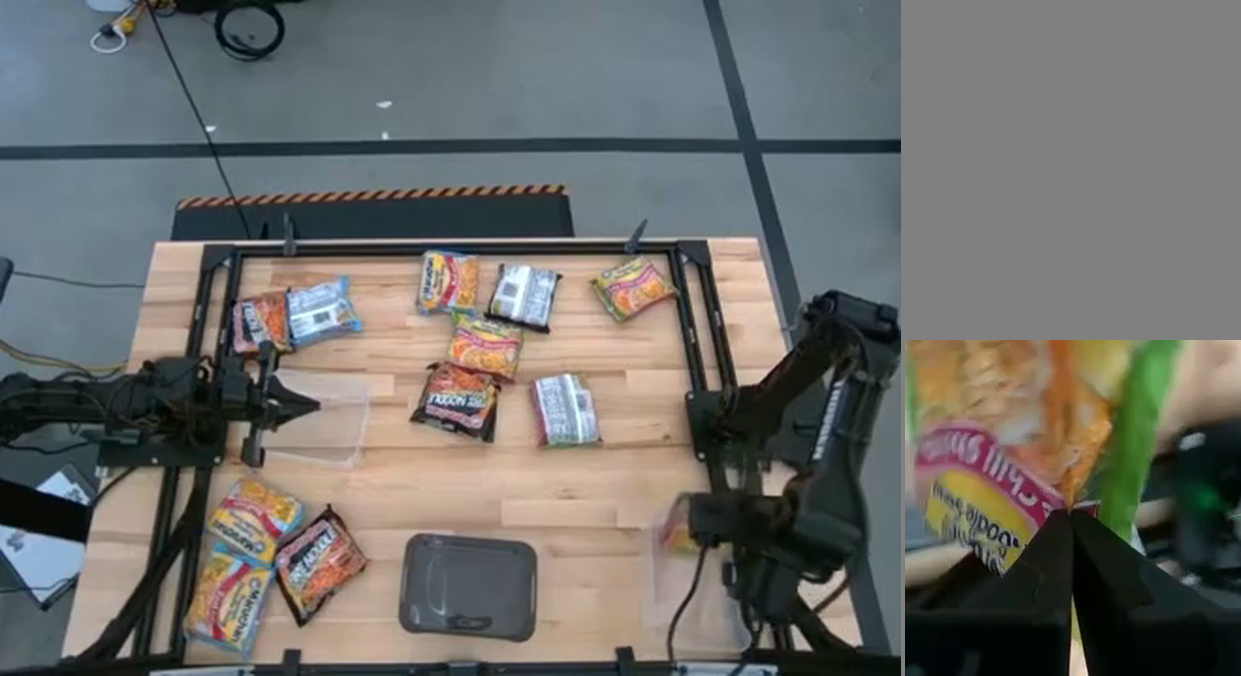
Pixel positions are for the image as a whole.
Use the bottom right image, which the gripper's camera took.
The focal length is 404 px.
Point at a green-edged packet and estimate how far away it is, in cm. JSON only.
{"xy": [1034, 430], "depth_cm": 11.7}
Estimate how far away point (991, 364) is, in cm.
12.4
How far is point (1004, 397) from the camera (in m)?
0.12
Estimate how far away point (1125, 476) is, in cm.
11.4
